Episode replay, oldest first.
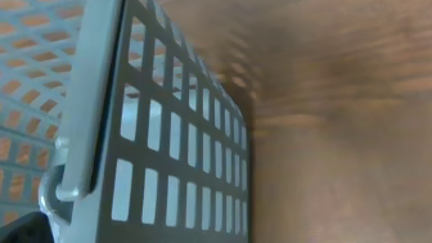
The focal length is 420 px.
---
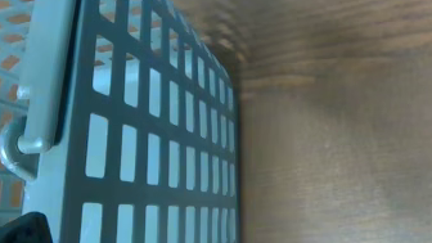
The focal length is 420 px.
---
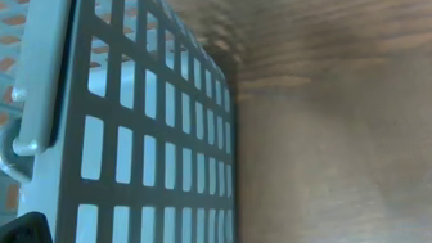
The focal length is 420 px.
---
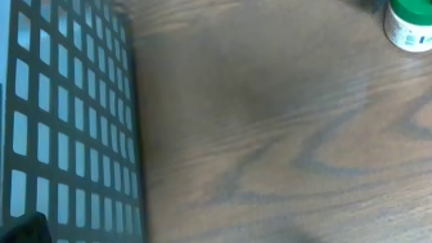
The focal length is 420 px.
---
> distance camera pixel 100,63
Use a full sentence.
Looking through the camera, pixel 100,63 is about 401 mm away.
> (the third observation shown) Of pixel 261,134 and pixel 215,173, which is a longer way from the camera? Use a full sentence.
Given pixel 261,134 and pixel 215,173, the farther one from the lens is pixel 261,134.
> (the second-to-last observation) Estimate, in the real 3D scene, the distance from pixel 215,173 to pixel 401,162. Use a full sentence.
A string stretched from pixel 215,173 to pixel 401,162 would measure 158 mm.
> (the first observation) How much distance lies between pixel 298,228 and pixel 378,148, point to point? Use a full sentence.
From pixel 298,228 to pixel 378,148 it is 103 mm.
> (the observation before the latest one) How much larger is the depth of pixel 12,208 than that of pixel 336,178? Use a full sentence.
Pixel 12,208 is more remote from the camera than pixel 336,178 by 80 mm.
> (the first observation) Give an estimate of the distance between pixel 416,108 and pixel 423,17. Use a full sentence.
The Euclidean distance from pixel 416,108 to pixel 423,17 measures 94 mm.
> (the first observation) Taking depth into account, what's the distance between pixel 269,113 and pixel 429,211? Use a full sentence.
The real-world distance between pixel 269,113 and pixel 429,211 is approximately 174 mm.
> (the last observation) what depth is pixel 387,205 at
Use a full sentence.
The camera sees pixel 387,205 at a depth of 407 mm.
